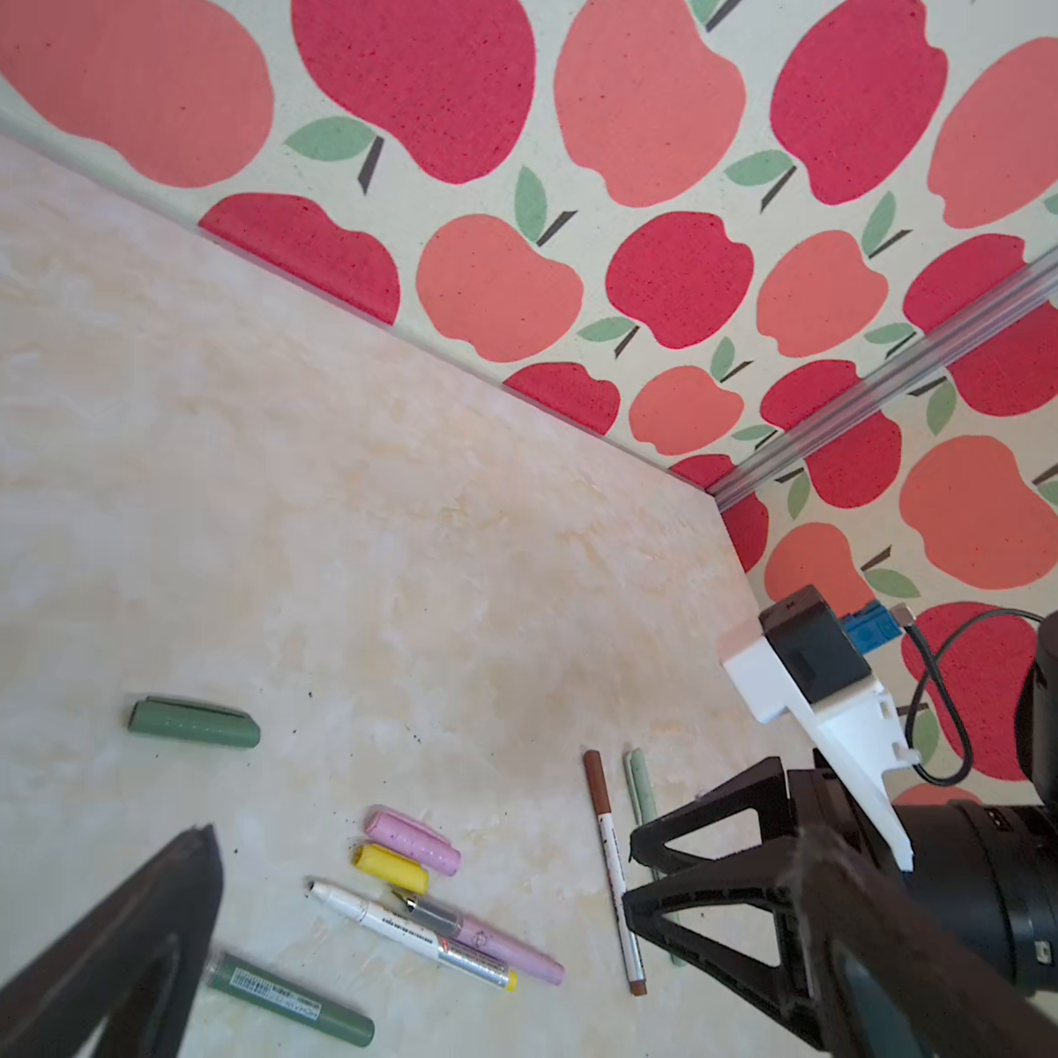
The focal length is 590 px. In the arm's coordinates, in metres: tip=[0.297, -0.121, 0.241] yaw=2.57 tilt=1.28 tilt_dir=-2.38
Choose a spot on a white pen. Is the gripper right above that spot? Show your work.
White pen: at (368, 912)
Spot straight below the gripper: (122, 1000)
Error right in the image ≈ 0.096 m
Error up in the image ≈ 0.037 m
Image right, in the arm's axes = (cos(yaw), sin(yaw)) = (cos(2.57), sin(2.57)) = (-0.841, 0.541)
Image up, in the arm's axes = (-sin(yaw), cos(yaw)) = (-0.541, -0.841)
Move = error right * image right + error up * image up = 0.096 * (-0.841, 0.541) + 0.037 * (-0.541, -0.841) = (-0.101, 0.021) m
Goal = tip + move = (0.297, -0.121) + (-0.101, 0.021) = (0.196, -0.100) m
Length of the move = sqrt((-0.101)^2 + 0.021^2) = 0.103 m
Lined up (within 0.02 m)? 0.103 >= 0.02, so no
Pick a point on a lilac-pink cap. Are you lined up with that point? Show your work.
Lilac-pink cap: at (397, 831)
Spot straight below the gripper: (122, 1000)
Error right in the image ≈ 0.106 m
Error up in the image ≈ 0.073 m
Image right, in the arm's axes = (cos(yaw), sin(yaw)) = (cos(2.57), sin(2.57)) = (-0.841, 0.541)
Image up, in the arm's axes = (-sin(yaw), cos(yaw)) = (-0.541, -0.841)
Move = error right * image right + error up * image up = 0.106 * (-0.841, 0.541) + 0.073 * (-0.541, -0.841) = (-0.129, -0.004) m
Goal = tip + move = (0.297, -0.121) + (-0.129, -0.004) = (0.168, -0.125) m
Length of the move = sqrt((-0.129)^2 + (-0.004)^2) = 0.129 m
Lined up (within 0.02 m)? 0.129 >= 0.02, so no
